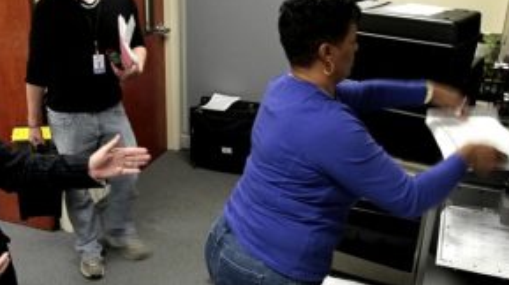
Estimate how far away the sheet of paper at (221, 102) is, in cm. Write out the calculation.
Edges: (201, 106), (240, 97)
Physical size ≈ 26.7 cm
Size in pixels = √((240 − 201)² + (106 − 97)²) = 40 px
Focal length ≈ 620 px
Distance from the camera = focal length × physical size / size in pixels = 620 × 26.7 / 40 = 413.9 cm
